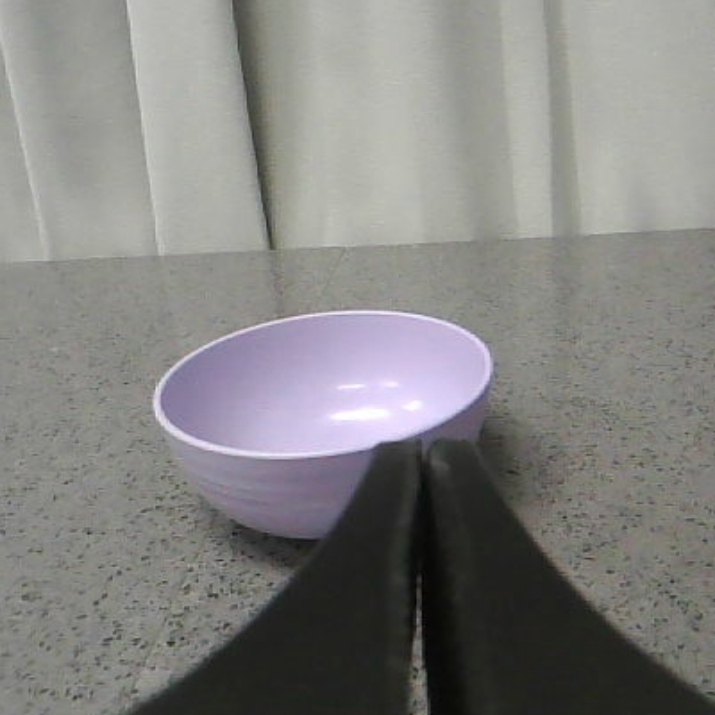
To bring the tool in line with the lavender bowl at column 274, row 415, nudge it left.
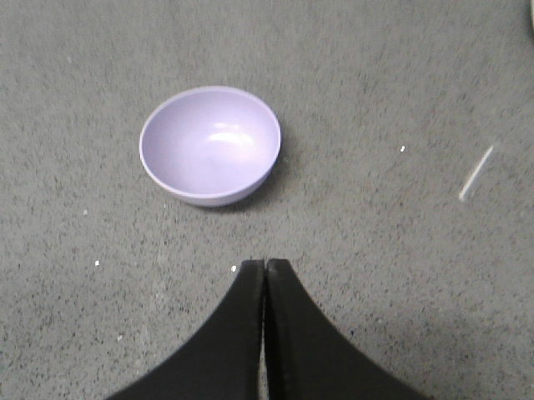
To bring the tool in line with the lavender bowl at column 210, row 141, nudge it left.
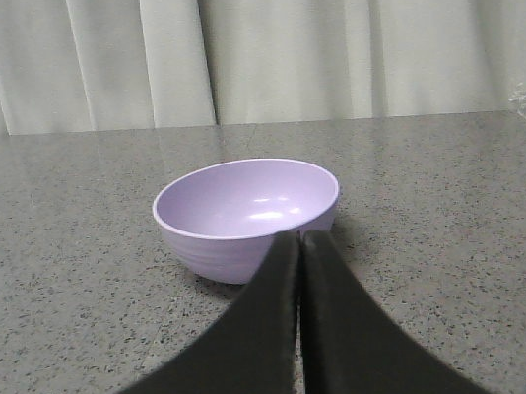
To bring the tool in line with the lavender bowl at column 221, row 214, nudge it left.
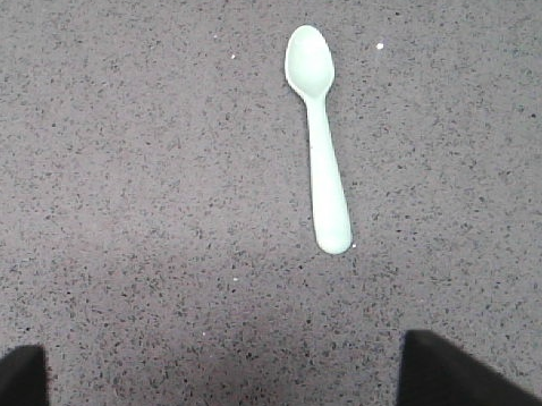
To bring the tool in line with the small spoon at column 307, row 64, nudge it right.
